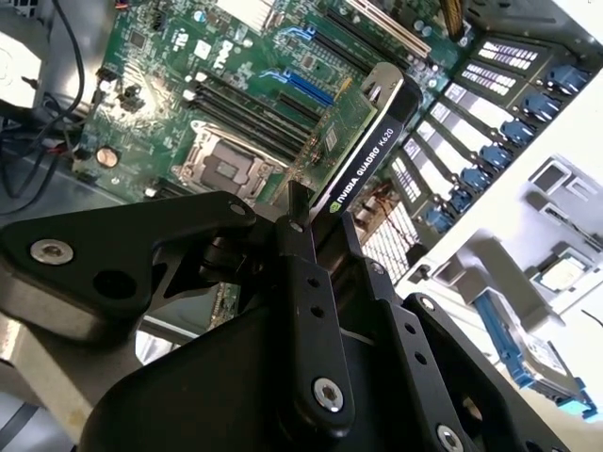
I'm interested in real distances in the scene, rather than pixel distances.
The distance of the spot at <344, 363> from the spot at <572, 408> is about 0.463 m.
The distance of the spot at <166, 170> from the spot at <361, 102> is about 0.301 m.
The distance of the spot at <447, 266> from the spot at <431, 171> is about 0.186 m.
Relative to the camera, the spot at <431, 171> sits at a depth of 0.311 m.
As far as I can tell, the spot at <447, 266> is 0.454 m from the camera.
Behind the spot at <344, 363>, at a greater camera distance, sits the spot at <497, 227>, by 0.382 m.
Comparing the spot at <572, 408> and the spot at <361, 102>, the smaller distance from the camera belongs to the spot at <361, 102>.
The camera is separated from the spot at <166, 170> by 0.395 m.
